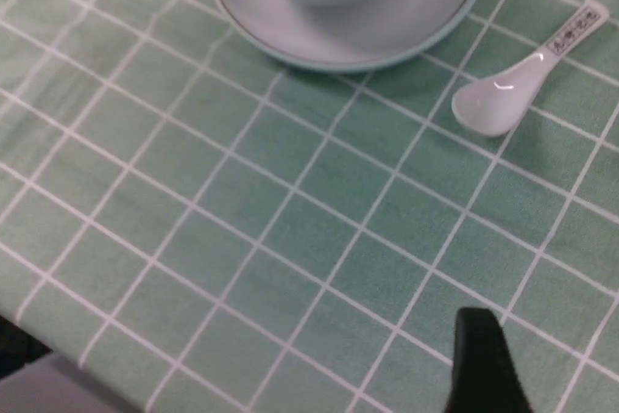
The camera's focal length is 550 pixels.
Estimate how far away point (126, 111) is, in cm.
35.6
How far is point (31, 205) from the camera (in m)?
0.340
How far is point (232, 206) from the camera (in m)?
0.335
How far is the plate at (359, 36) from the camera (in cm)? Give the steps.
Real size ~ 14.3 cm
Opposite edges: (233, 23), (459, 23)
Size in pixels = 459 - 233 = 226 px
Depth = focal length * real size / size in pixels = 550 * 14.3 / 226 = 34.8 cm
